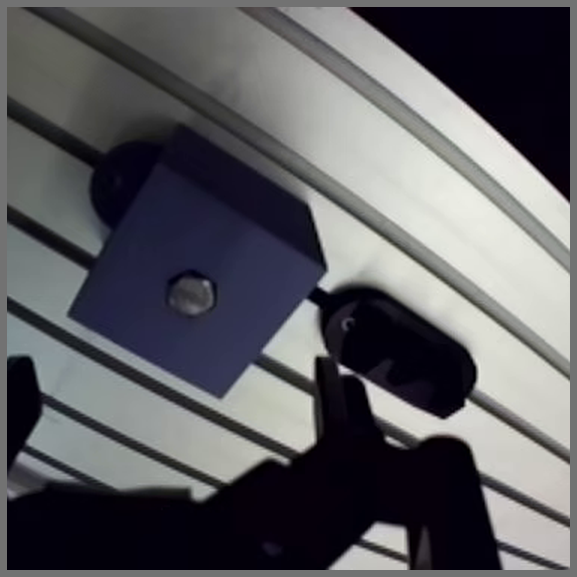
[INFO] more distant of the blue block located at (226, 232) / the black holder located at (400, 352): The black holder.
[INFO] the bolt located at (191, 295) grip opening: 0.7 inches.
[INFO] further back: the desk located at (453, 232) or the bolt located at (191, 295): The desk.
